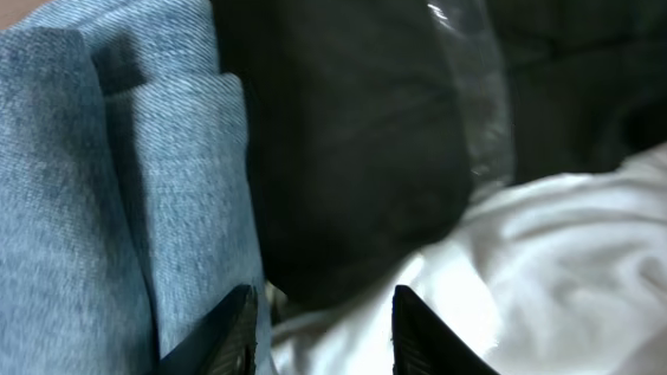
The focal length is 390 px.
1. How should the TCP move, along its own three axes, to reach the black cloth at pixel (330, 46)?
2 mm to the right, then 42 mm up, then 131 mm forward
